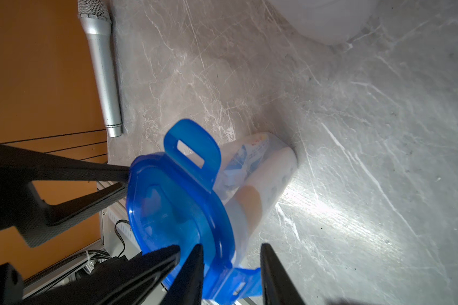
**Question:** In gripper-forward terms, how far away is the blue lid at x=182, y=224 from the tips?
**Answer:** about 1.2 cm

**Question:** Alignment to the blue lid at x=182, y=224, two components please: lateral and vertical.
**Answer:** left 2.9 cm, then up 0.7 cm

